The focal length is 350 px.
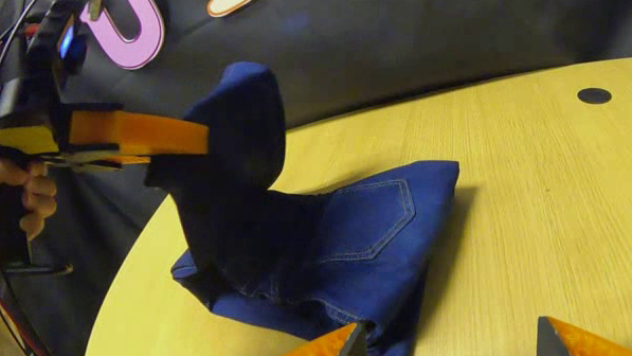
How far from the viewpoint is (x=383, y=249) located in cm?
28.6

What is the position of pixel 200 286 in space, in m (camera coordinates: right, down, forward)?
(-0.170, 0.157, 0.425)

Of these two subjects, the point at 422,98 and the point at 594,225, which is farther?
the point at 422,98

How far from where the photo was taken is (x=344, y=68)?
0.621 metres

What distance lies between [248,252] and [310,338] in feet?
0.423

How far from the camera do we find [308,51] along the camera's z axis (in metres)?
0.614

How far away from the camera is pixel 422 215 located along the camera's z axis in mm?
294

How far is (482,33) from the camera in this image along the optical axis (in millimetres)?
487

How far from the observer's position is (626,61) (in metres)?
0.392

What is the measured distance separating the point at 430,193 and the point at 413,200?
2.0 centimetres

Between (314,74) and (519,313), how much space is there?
1.907 ft

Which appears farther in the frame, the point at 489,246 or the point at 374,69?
the point at 374,69

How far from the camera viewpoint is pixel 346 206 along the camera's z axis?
0.371m

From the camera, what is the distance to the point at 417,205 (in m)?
0.306

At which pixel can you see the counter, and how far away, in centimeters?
(616,221), 22.0 centimeters

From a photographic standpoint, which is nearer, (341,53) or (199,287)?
(199,287)

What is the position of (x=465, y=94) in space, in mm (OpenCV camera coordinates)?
(259, -175, 550)

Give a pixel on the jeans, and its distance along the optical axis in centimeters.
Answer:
(362, 243), 30.7 centimeters

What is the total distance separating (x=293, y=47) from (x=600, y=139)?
1.815 feet
